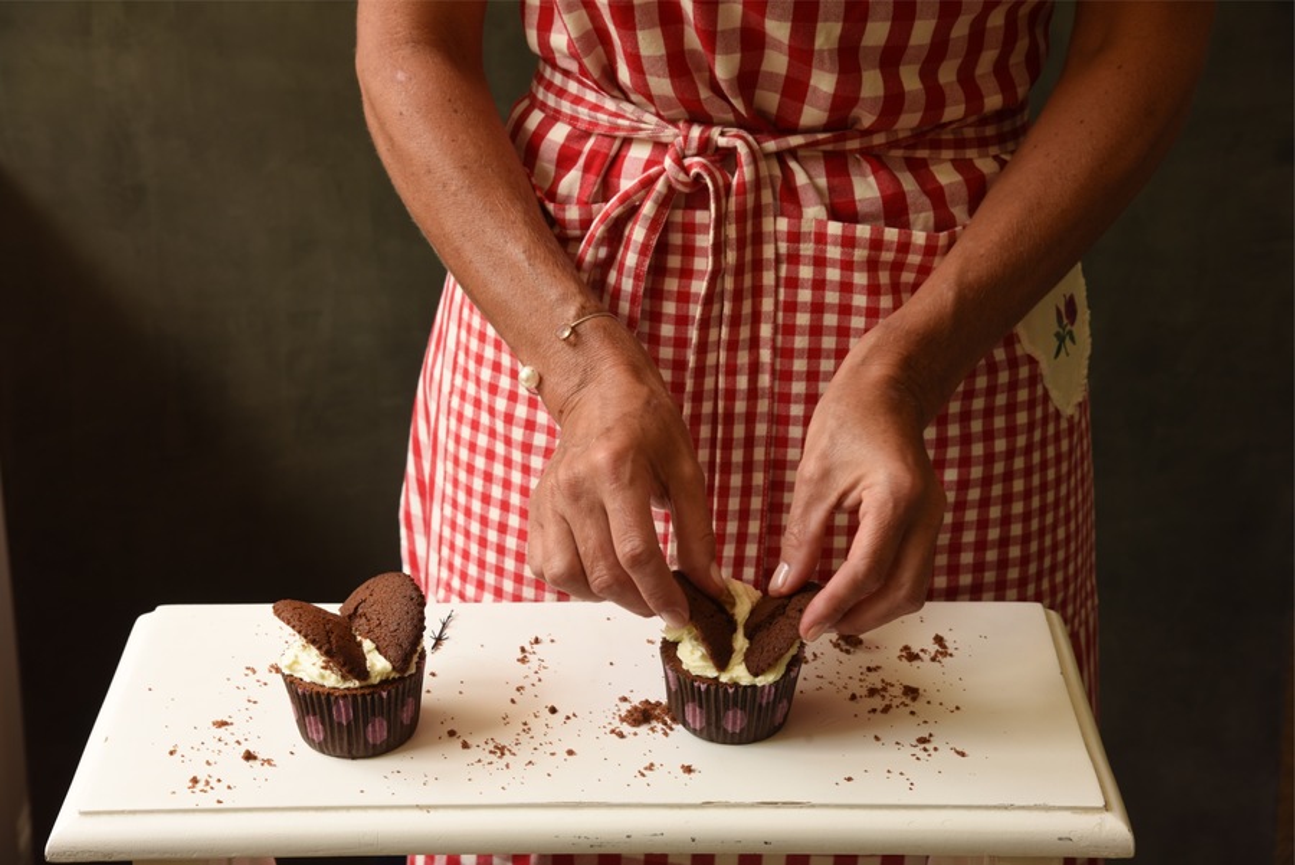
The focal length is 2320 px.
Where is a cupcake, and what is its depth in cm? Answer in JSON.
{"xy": [357, 668], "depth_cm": 106.1}
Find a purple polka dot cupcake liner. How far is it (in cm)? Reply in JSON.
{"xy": [357, 714], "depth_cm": 102.2}
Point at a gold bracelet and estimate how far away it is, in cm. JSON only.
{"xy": [564, 336], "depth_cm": 113.5}
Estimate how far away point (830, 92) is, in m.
1.188
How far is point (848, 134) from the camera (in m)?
1.205
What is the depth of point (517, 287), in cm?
115.8
